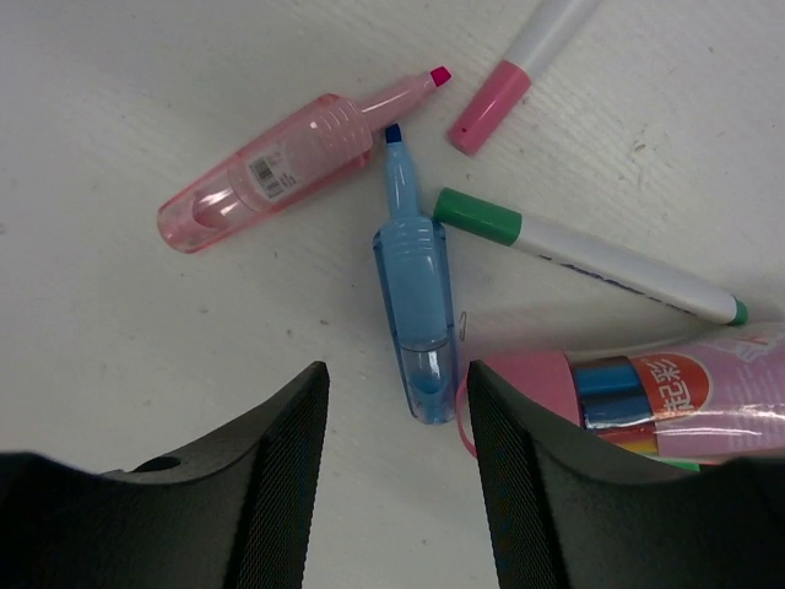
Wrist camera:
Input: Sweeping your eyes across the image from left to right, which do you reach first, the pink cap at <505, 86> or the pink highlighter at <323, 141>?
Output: The pink highlighter.
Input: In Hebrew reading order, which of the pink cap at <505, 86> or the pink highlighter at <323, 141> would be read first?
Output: The pink cap.
